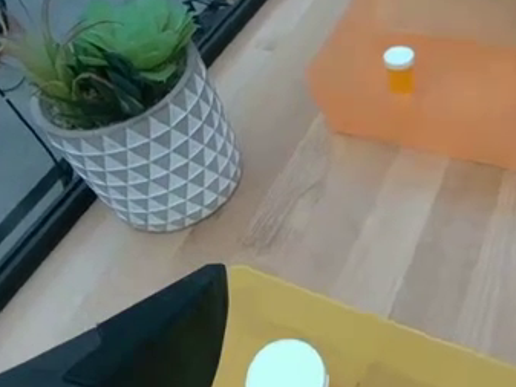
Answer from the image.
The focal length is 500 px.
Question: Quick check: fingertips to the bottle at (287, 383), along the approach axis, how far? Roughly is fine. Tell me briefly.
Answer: Something like 122 mm.

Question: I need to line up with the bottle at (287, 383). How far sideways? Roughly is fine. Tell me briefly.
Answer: 35 mm to the left.

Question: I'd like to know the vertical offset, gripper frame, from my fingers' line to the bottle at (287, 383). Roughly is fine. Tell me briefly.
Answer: Go 129 mm down.

